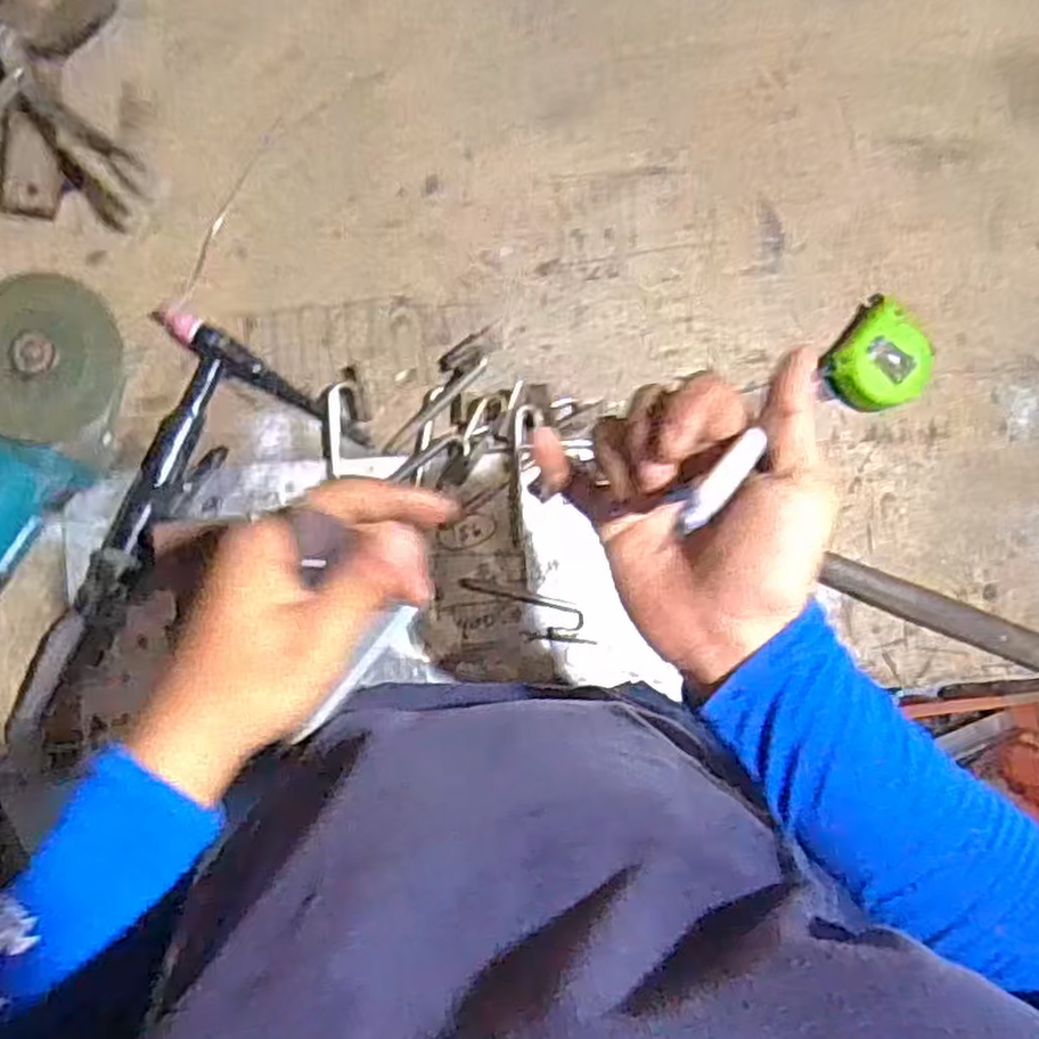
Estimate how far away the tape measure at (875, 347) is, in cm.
61.2
